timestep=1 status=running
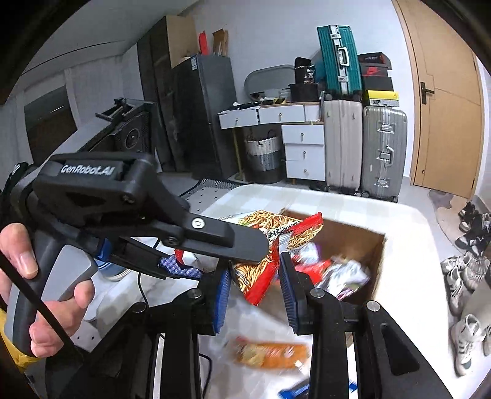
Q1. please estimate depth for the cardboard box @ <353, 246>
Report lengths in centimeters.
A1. Roughly 29.2 cm

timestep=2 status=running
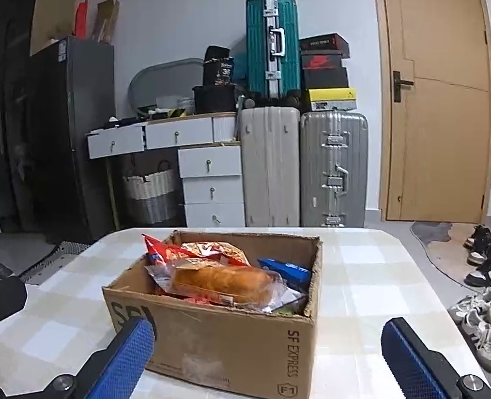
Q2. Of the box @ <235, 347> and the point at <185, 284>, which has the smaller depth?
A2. The box @ <235, 347>

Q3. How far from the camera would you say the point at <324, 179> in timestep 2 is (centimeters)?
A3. Roughly 168.5 cm

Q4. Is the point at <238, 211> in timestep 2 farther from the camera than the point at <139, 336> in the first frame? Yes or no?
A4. Yes

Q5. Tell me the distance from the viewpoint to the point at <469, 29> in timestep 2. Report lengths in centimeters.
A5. Roughly 169.3 cm

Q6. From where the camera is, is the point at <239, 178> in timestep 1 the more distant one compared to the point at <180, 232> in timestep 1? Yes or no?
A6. Yes

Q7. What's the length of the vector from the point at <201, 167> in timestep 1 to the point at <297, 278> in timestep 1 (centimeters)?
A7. Roughly 249.1 cm

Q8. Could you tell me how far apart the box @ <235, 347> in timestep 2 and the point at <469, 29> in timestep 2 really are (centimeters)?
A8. Roughly 288.8 cm

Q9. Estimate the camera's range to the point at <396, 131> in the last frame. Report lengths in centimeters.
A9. Roughly 206.9 cm

